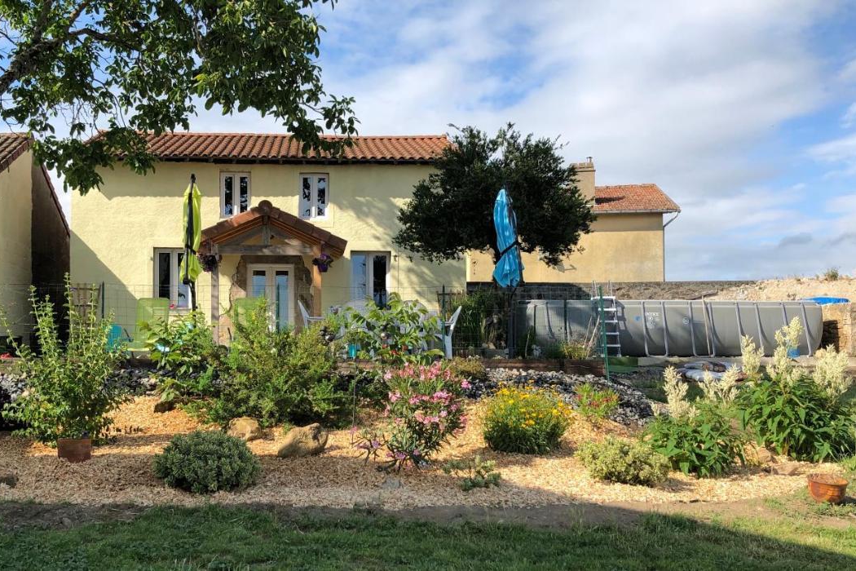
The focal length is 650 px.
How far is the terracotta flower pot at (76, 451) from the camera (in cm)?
653.5
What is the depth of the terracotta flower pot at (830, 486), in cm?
552.3
